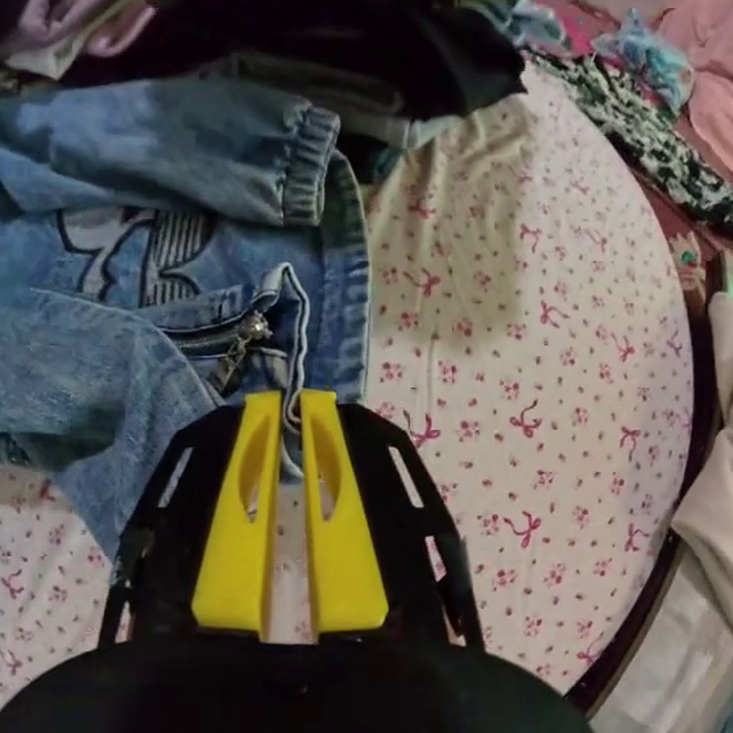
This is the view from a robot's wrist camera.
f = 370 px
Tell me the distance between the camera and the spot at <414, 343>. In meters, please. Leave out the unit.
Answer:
0.321
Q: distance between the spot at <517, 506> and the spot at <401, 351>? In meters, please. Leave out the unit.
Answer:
0.164
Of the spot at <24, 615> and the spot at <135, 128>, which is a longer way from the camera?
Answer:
spot at <135, 128>
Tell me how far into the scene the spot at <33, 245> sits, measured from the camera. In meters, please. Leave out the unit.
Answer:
0.292
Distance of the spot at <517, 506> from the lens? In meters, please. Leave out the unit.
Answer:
0.287
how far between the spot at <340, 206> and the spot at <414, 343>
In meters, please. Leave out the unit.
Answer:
0.140
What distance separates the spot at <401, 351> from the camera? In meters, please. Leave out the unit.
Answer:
0.316
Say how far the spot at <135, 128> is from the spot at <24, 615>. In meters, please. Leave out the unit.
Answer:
0.486
